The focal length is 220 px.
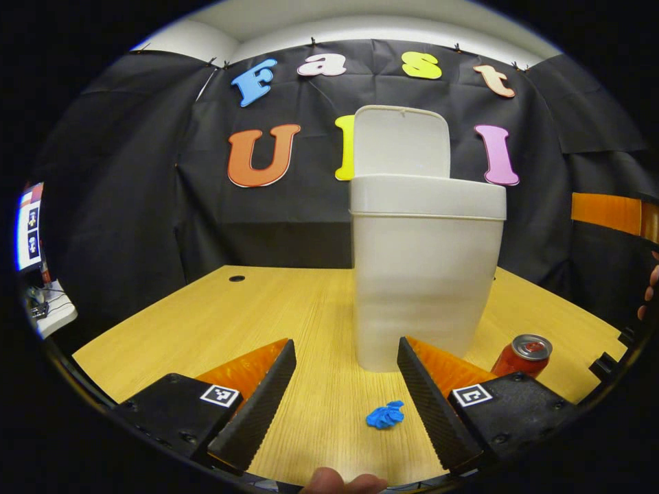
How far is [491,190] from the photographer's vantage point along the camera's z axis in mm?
184

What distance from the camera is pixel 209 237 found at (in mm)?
822

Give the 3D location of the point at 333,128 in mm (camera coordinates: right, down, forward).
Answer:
(2, -498, 706)

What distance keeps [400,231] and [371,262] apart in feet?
0.150

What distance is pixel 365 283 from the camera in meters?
0.226

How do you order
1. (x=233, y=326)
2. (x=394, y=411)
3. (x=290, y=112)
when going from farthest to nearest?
(x=290, y=112) → (x=233, y=326) → (x=394, y=411)

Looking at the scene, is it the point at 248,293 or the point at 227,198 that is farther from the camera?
the point at 227,198

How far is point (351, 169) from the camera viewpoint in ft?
2.394

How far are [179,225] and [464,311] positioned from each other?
3.336ft

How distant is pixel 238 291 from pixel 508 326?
2.084 ft

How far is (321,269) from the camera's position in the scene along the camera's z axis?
73.3cm

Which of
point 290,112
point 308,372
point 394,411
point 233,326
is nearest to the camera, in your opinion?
point 394,411

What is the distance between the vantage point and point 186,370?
22.1 cm

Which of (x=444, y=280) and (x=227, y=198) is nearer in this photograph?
(x=444, y=280)

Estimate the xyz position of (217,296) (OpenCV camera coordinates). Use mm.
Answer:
(-292, 140, 504)

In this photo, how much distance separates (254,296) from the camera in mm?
510

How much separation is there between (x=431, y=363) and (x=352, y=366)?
0.210 metres

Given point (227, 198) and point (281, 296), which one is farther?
point (227, 198)

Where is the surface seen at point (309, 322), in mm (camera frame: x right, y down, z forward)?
(-40, 165, 399)

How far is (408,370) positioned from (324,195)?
2.325ft

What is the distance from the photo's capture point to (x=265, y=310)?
44.3 centimetres

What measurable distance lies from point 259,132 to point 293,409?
939 mm

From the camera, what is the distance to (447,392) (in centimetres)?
6.9
